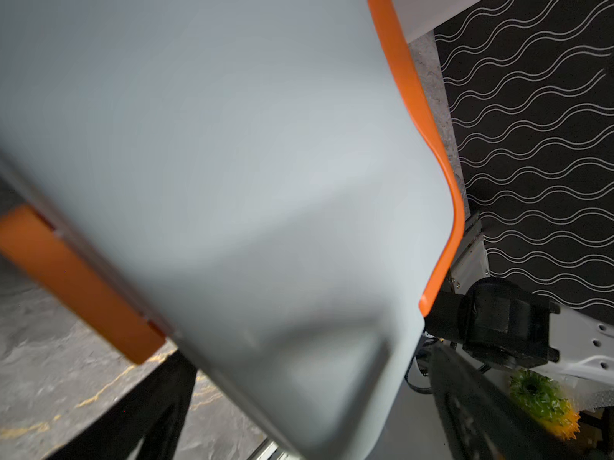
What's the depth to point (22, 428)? 15.2 cm.
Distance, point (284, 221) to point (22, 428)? 20.0 cm.
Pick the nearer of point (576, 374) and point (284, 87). Point (284, 87).
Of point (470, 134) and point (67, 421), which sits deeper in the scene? Point (470, 134).
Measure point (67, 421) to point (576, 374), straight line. 43.1 cm.
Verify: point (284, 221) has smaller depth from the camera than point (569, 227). Yep.
